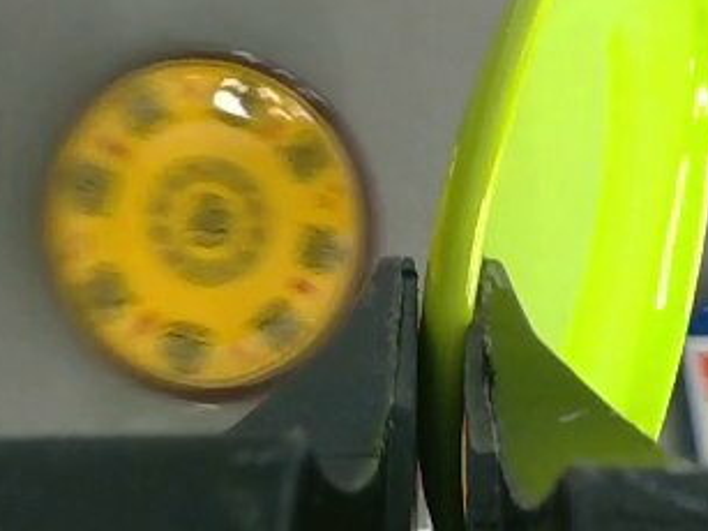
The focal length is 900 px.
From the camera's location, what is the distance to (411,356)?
0.335ft

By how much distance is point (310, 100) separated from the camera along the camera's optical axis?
41.6cm

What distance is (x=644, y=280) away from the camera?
22.3 centimetres

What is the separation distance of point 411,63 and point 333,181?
0.283 feet

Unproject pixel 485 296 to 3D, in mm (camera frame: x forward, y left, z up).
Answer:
(122, -18, -4)

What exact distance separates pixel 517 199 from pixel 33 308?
0.803ft

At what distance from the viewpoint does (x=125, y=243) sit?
374 mm

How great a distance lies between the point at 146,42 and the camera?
387mm

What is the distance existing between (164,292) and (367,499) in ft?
1.135

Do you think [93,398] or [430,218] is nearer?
[93,398]

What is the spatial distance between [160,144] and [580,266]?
0.749ft

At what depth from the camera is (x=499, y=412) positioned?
0.280 feet

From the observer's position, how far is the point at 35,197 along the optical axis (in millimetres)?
360

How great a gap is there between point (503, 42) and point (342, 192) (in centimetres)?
31.3

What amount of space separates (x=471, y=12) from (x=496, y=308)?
0.400 meters

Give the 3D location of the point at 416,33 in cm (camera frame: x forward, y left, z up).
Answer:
(46.4, -3.3, 12.2)

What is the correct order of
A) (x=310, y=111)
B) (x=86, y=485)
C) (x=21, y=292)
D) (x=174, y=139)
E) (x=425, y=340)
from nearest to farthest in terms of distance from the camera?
(x=86, y=485), (x=425, y=340), (x=21, y=292), (x=174, y=139), (x=310, y=111)

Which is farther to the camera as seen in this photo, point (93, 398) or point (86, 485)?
point (93, 398)

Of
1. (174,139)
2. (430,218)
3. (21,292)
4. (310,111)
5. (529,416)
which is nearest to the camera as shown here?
(529,416)

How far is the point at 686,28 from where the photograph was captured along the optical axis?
203 millimetres

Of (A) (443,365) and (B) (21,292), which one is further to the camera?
(B) (21,292)

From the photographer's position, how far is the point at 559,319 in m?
0.201

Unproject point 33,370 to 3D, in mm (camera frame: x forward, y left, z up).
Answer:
(357, 120, -38)
